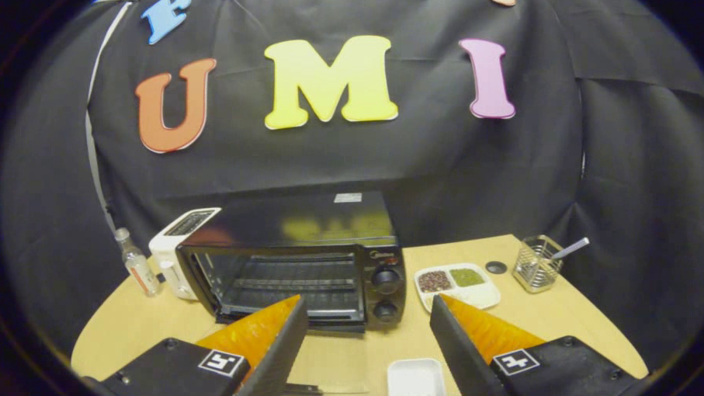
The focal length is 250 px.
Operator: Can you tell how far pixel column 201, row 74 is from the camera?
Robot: roughly 56.8 centimetres
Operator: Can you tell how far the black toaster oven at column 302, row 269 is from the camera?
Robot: roughly 50.6 centimetres
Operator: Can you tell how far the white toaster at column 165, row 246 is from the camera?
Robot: roughly 38.3 centimetres
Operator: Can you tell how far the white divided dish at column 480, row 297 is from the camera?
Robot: roughly 39.5 centimetres
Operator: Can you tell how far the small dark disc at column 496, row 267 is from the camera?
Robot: roughly 48.9 centimetres
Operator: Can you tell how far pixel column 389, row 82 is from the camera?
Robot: roughly 62.6 centimetres
